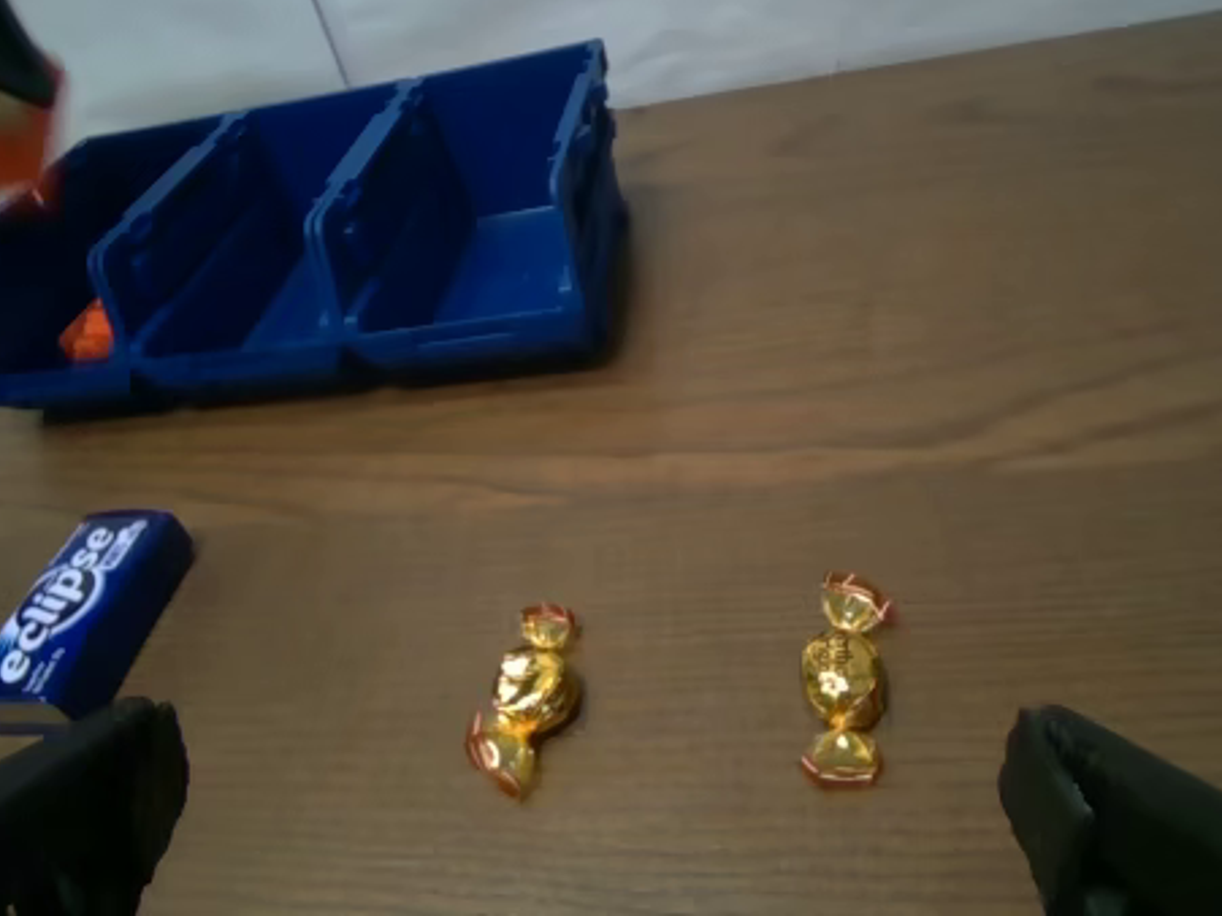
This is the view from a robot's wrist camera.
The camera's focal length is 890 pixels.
I'd like to know the distance between the blue pack seen at (74, 632) and the gold candy seen at (537, 689). (Unit: inches) Reply in plain English.
Answer: roughly 6.1 in
the blue pack seen at (74, 632) how wide
(Unit: inches) Reply in plain English.
Answer: Probably around 1.6 in.
As seen in the photo, which lies farther from the camera: the gold candy seen at (537, 689) or the blue pack seen at (74, 632)? Reply in plain English.
Answer: That would be the blue pack.
